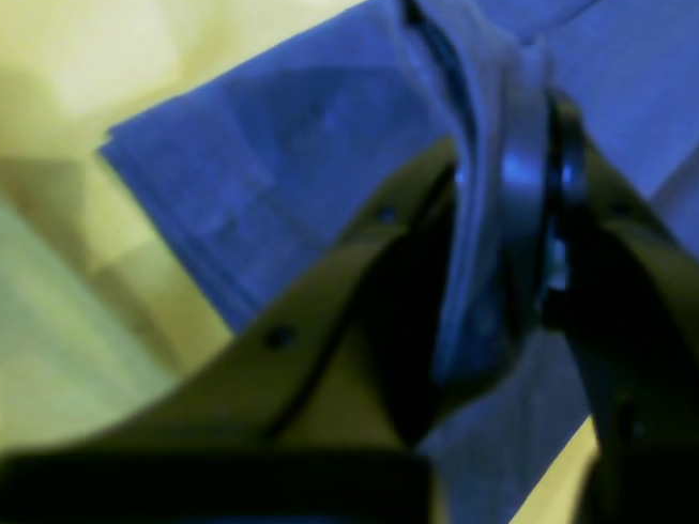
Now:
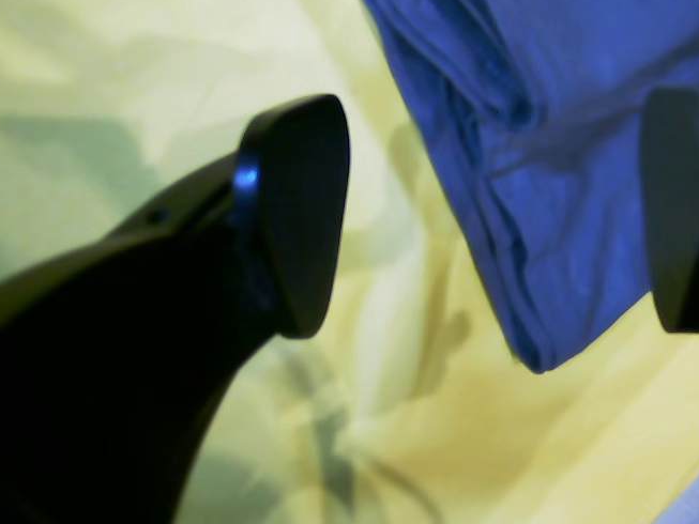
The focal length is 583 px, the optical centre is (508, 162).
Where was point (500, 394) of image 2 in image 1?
out of view
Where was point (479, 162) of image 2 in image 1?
hidden
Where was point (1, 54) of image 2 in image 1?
out of view
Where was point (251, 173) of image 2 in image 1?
moved
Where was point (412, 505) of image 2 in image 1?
out of view
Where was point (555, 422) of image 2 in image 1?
out of view
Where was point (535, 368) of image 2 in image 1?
out of view
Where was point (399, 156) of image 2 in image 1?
hidden
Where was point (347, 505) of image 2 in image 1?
out of view
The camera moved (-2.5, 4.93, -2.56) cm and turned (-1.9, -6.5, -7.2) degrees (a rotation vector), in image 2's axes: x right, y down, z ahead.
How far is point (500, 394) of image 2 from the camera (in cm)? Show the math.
In image 1: out of view, so can't triangulate
Depth ≈ 21.2 cm
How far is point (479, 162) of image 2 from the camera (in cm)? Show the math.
In image 1: hidden, so can't triangulate
Depth ≈ 19.0 cm
